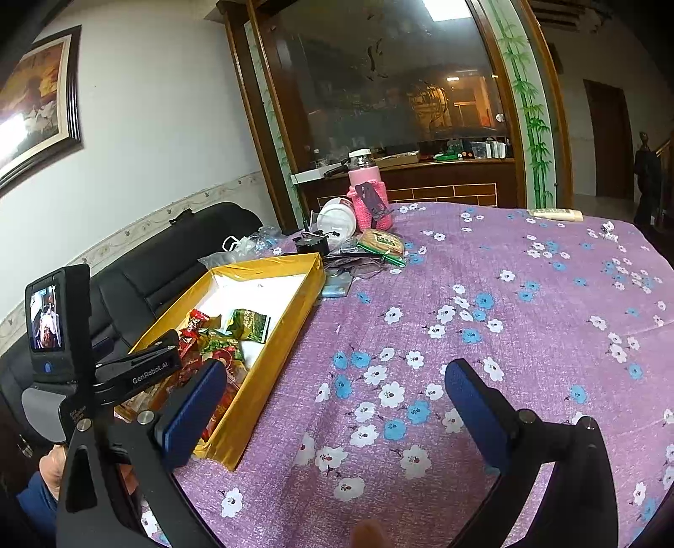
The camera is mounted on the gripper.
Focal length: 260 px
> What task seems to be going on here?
Handling packaged snacks with a gripper
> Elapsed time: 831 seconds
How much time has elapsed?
The elapsed time is 831 seconds.
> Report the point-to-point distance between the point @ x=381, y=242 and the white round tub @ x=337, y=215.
About 0.147m.
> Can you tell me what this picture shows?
A hand-held gripper is over a table with a purple flowered cloth, a yellow-edged box of wrapped snacks, a pink bottle and other clutter, with a dark seat and a large window behind.
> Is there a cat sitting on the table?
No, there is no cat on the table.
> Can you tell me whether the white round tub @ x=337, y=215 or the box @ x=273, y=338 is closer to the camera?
The box.
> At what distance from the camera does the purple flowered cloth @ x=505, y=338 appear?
About 0.216m.
